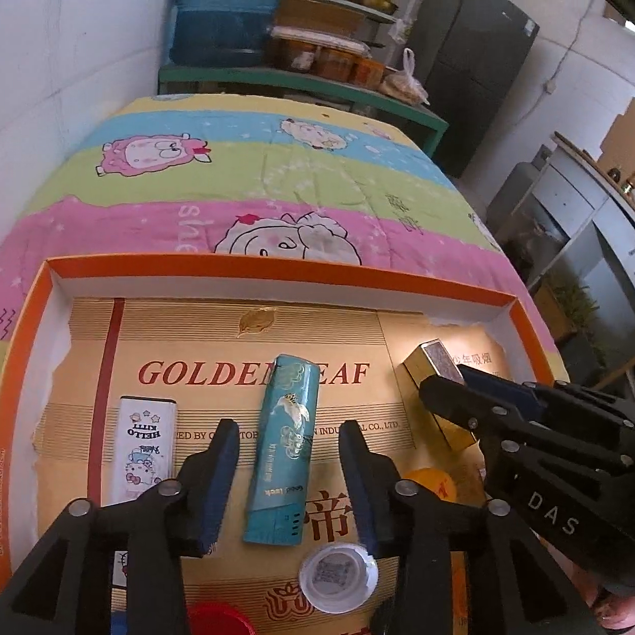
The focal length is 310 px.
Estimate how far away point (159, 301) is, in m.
0.154
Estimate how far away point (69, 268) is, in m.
0.125
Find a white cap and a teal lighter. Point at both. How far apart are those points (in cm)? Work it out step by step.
White cap: at (337, 575), depth ≈ 10.4 cm
Teal lighter: at (275, 509), depth ≈ 10.5 cm
Offset across the image ≈ 4.3 cm
Depth offset = 10.5 − 10.4 = 0.1 cm
Straight-line distance = √(offset across the image² + depth offset²) = √(4.3² + 0.1²) = 4.3 cm
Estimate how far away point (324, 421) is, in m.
0.142
